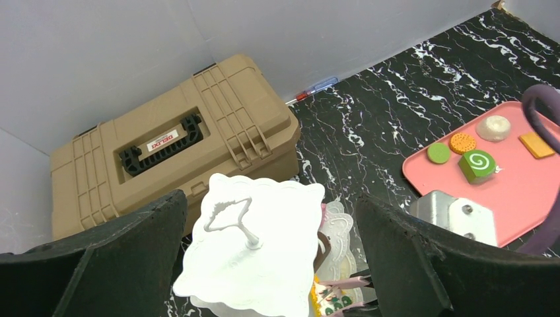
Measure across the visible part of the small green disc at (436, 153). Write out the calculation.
True size ≈ 4.5 cm
Edge pixels: (427, 153), (450, 153)
Apparent size = 450 − 427 = 23 px
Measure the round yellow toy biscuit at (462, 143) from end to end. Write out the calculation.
True size ≈ 5.1 cm
Edge pixels: (449, 143), (475, 143)
Apparent size = 475 − 449 = 26 px
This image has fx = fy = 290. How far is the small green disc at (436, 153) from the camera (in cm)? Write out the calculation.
Distance = focal length × true size ÷ apparent size = 290 × 4.5 ÷ 23 = 56.7 cm
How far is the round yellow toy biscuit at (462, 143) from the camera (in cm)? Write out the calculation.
Distance = focal length × true size ÷ apparent size = 290 × 5.1 ÷ 26 = 56.9 cm
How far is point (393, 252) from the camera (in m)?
0.103
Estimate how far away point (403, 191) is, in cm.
57.5
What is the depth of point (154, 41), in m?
0.536
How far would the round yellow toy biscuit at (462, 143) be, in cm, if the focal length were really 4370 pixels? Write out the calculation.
Distance = focal length × true size ÷ apparent size = 4370 × 5.1 ÷ 26 = 857.2 cm
